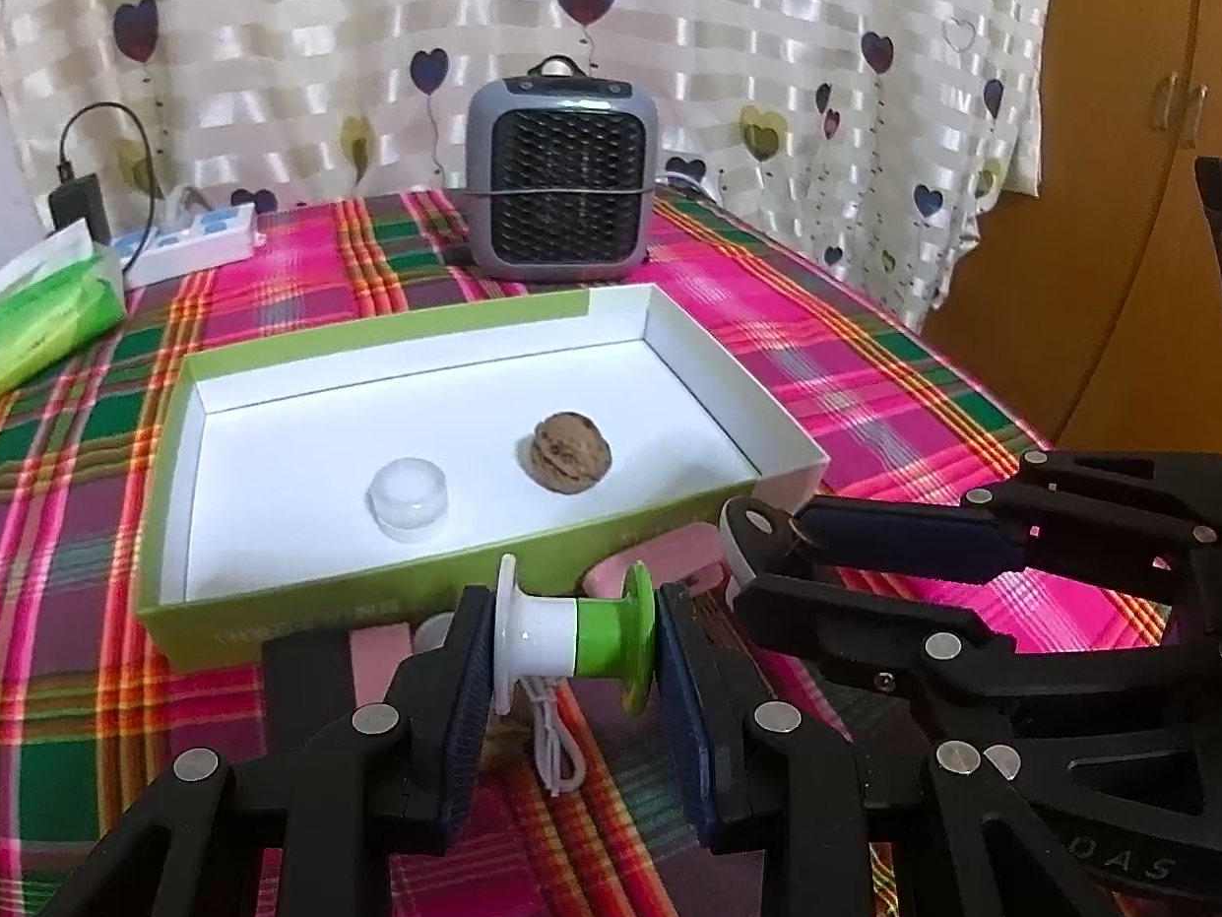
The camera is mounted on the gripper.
The green box at x=296, y=617 would end up on which side, left or right, if the picture were turned through 360°?
=> left
Between saying the green box at x=296, y=617 is on the photo's right and saying it is on the photo's left, which is accurate, the first or the second?
=> the second
If a photographer sorted just the power strip and the white-and-green spool into near and far layers, would the white-and-green spool go in the foreground or the background?
=> the foreground
If the box drawn around the power strip is expanded until it covers the grey fan heater too, which vertical edge of the box stays where it was, the left or right one?
=> left
Is the white-and-green spool the wrong answer to 'which is more to the right in this image, the white-and-green spool or the charger?'
=> no
If the photo were cut vertically halfway between the white-and-green spool and the charger, would the white-and-green spool be on the left or right piece?
=> right
